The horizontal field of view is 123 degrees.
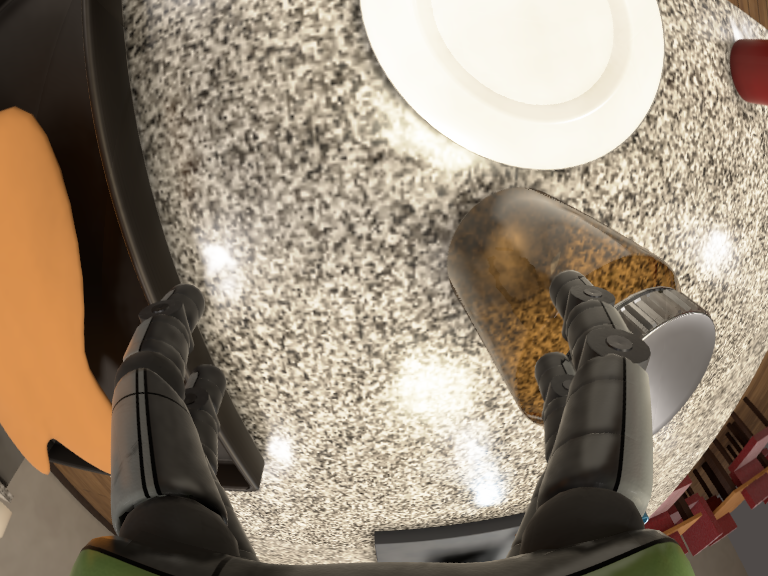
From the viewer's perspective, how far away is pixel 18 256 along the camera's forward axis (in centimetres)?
15.4

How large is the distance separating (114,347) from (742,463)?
4.091m

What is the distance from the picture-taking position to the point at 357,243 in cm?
28.9

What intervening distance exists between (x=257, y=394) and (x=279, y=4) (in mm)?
367

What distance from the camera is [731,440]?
7.449ft

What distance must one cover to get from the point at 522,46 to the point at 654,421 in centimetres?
26.8

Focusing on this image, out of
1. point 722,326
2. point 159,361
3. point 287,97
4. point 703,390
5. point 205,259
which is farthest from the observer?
point 703,390

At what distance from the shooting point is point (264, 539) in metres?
0.549

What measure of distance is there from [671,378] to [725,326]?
43.8 cm

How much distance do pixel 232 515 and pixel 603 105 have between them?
1.095 feet

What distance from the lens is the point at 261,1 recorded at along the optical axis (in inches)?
7.66

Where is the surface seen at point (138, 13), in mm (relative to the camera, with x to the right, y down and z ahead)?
(-201, -224, 182)

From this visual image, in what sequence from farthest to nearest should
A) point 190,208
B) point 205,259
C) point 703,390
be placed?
point 703,390, point 205,259, point 190,208

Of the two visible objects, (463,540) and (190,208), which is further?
(463,540)

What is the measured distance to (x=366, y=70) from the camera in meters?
0.226

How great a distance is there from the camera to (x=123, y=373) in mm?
68

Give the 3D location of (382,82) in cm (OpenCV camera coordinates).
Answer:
(-0.1, -14.9, 23.1)

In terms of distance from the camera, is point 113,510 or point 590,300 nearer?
point 113,510

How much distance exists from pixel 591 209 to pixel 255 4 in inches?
12.82

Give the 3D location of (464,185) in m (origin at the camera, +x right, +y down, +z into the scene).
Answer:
(0.063, -0.081, 0.270)

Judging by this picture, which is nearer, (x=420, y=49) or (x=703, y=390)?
(x=420, y=49)

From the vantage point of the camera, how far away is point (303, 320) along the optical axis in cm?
32.0

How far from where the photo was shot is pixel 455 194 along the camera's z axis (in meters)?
0.273
